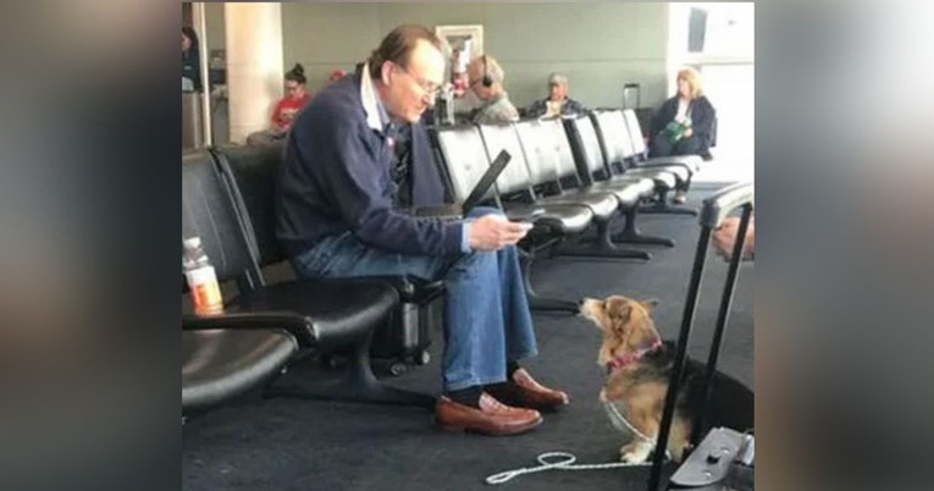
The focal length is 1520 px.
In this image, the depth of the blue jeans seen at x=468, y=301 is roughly 4.32 meters.
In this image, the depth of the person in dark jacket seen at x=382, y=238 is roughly 4.21 meters.
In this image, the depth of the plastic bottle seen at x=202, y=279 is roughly 3.61 meters.
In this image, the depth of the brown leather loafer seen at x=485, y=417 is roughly 4.23 meters.
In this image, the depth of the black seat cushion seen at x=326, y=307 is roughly 3.87 meters.
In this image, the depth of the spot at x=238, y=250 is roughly 4.11 meters.
